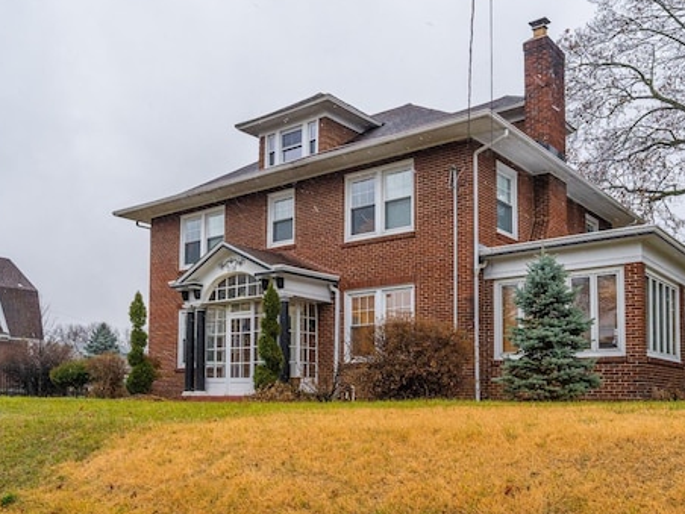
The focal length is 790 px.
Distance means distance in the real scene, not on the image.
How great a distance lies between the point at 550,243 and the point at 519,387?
3221 millimetres

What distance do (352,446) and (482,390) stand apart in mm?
8068

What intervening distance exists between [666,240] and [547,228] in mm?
3402

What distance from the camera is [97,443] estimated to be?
31.8 ft

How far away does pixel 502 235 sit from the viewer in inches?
654

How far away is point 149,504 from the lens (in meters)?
7.44

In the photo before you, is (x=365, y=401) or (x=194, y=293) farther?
(x=194, y=293)

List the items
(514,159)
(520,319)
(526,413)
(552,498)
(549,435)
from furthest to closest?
(514,159) → (520,319) → (526,413) → (549,435) → (552,498)

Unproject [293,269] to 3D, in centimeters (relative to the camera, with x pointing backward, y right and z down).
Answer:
(-1651, -103, 25)

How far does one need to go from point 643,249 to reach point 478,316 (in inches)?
130

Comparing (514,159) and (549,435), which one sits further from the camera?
(514,159)

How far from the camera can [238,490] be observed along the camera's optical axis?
722 cm

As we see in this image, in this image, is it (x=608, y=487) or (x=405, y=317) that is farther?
(x=405, y=317)

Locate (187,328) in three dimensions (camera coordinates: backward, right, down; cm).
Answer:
(-1918, -379, 174)

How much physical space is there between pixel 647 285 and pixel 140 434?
31.8ft

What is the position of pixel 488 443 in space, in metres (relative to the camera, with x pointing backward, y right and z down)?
(-7.41, 1.38, 1.76)

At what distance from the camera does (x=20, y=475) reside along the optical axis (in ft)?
29.4

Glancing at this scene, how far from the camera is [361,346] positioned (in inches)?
641

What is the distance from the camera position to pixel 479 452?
7.17 meters

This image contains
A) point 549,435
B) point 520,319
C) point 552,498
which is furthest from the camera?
point 520,319

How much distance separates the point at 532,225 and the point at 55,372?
1366 cm

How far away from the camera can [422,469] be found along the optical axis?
6.94m

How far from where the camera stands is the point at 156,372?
19.7 meters
